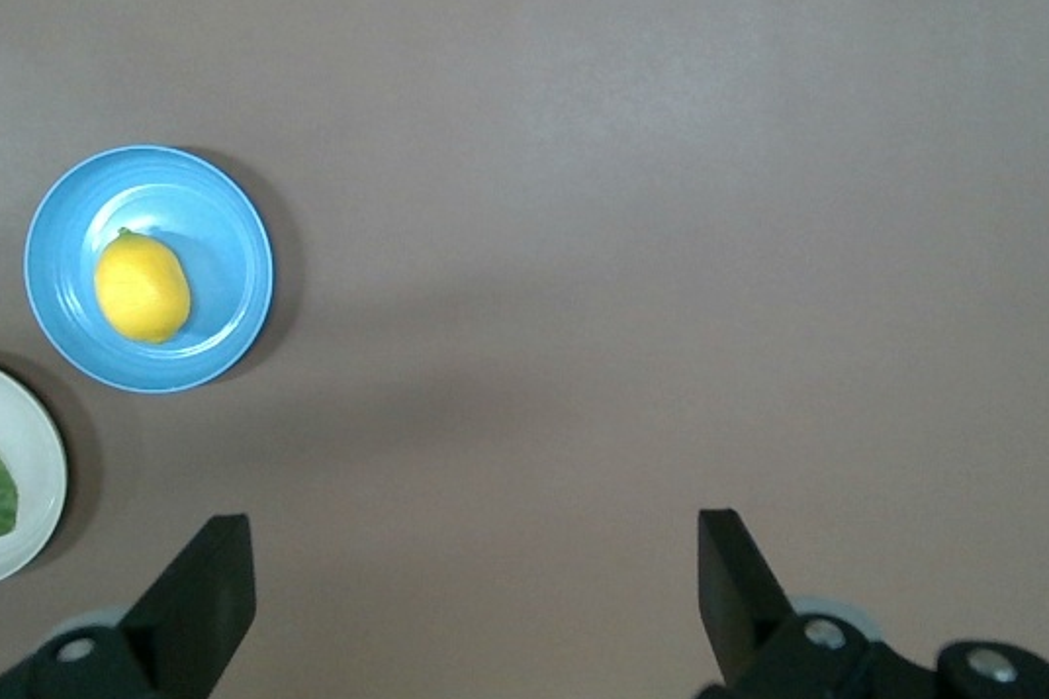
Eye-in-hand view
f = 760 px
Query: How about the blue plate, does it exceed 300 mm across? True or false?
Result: False.
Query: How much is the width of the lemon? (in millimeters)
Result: About 78 mm.
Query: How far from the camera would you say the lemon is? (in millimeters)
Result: About 562 mm.
